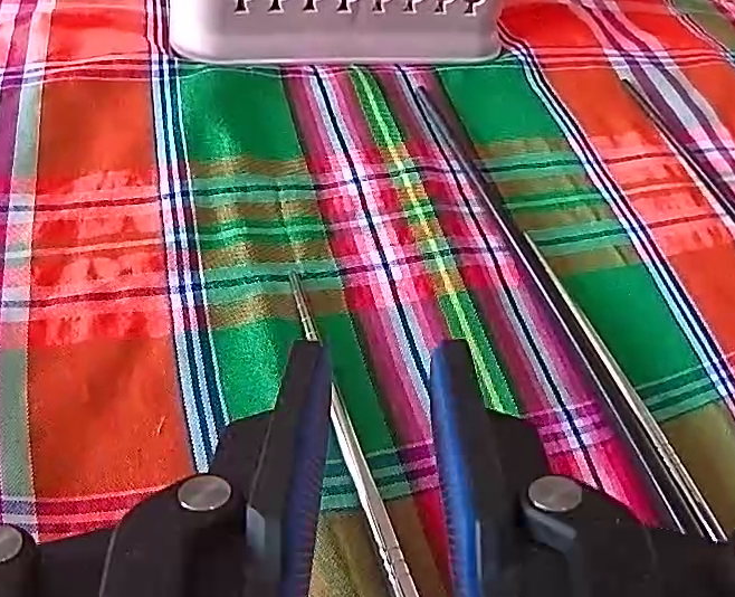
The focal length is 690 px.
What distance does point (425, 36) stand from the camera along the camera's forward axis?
276 millimetres

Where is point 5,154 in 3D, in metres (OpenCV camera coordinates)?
(-0.125, -0.045, 0.208)

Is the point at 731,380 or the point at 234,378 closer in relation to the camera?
the point at 234,378

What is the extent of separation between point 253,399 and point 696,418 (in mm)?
135

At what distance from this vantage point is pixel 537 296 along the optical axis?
0.22 m

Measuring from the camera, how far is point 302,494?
8.7 centimetres

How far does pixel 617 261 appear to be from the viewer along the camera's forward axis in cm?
23.2

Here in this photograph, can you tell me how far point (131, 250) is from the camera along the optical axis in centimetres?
19.8

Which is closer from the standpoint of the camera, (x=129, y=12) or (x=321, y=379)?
(x=321, y=379)

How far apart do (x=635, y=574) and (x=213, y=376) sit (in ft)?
0.44

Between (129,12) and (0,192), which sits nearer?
(0,192)

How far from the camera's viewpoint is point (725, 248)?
9.64 inches

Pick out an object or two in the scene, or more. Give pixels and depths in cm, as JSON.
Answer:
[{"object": "thin metal chopstick", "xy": [384, 531], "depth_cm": 16.5}]

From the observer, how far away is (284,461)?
9.1cm

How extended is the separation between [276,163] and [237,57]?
0.06m

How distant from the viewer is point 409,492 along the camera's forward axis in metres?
0.17

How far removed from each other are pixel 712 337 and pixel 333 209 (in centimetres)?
13.8

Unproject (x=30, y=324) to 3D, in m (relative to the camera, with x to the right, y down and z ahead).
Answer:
(-0.095, 0.010, 0.178)
